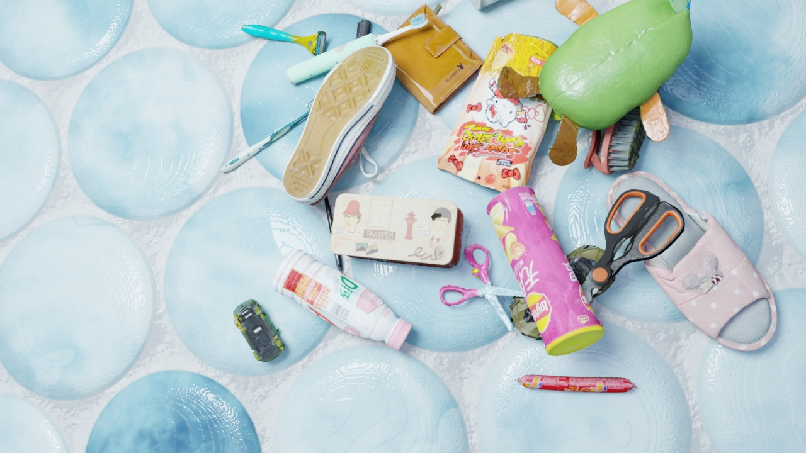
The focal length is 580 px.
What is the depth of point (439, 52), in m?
0.822
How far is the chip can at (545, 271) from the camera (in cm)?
72.4
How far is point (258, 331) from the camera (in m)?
0.792
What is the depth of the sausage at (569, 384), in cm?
75.6
